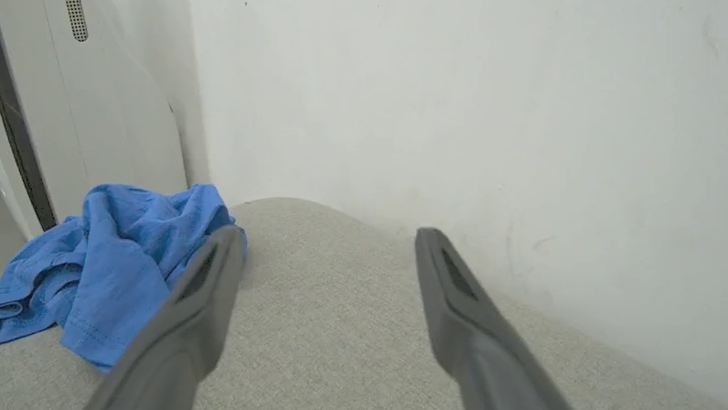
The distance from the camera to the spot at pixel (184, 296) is 0.086 m.
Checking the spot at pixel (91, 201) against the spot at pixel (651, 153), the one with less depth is the spot at pixel (91, 201).
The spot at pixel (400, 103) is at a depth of 0.586 m.
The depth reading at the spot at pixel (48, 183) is 0.794 m.
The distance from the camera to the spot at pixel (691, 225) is 0.408 m.
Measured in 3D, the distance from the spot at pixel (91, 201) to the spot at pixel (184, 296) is 0.319 m.
